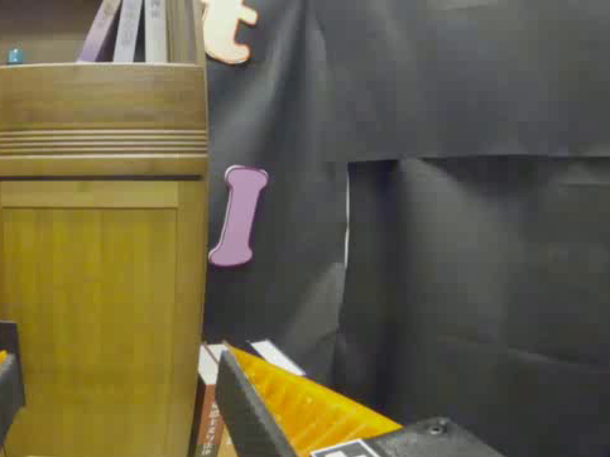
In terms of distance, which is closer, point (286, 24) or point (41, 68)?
point (41, 68)

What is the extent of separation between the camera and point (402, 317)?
1.004 metres

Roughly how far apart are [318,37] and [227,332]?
1.083 metres

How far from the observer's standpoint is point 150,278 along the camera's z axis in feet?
1.478

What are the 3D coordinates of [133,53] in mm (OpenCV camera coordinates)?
(-274, -351, 596)

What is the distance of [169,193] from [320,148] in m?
0.846

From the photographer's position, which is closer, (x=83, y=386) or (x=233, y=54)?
(x=83, y=386)

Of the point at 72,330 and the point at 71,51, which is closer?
the point at 72,330

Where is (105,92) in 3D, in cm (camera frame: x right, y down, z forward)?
(-21.7, -17.9, 39.4)

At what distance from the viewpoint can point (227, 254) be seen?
109.0 centimetres

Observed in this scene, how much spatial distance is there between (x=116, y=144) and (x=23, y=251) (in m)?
0.183

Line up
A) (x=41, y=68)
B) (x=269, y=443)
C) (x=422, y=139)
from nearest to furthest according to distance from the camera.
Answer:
(x=269, y=443) → (x=41, y=68) → (x=422, y=139)

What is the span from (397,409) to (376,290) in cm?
37.4

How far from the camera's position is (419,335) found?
945mm

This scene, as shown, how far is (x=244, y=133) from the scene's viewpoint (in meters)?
1.080

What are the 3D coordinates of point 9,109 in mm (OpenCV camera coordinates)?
(-319, -156, 341)

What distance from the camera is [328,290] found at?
4.224 feet

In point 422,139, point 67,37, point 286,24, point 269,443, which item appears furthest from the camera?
point 286,24

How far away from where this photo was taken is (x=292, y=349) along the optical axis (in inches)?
48.99

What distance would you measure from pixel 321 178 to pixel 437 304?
0.562 m

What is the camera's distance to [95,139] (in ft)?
1.290

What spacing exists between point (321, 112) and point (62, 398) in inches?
43.66

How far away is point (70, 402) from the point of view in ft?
1.421
